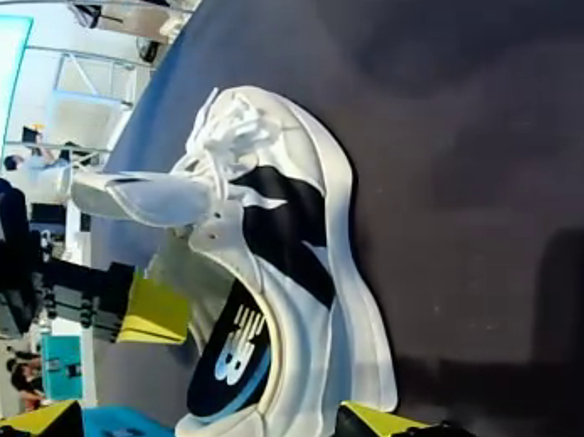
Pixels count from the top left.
more distant of the insole at pixel (231, 365) / pixel (47, 153):
Pixel (47, 153).
pixel (217, 300) depth from viewpoint:
20.9 centimeters.
the shoe at pixel (290, 257) distance from viewpoint:
18.6 centimeters.
pixel (285, 39) depth:
32.2 centimeters.
pixel (39, 26) depth from viewpoint:
252.9 centimeters.
pixel (436, 360) distance from viewpoint:
18.1 centimeters.
lens-to-pixel (456, 273) distance:
18.3 centimeters.
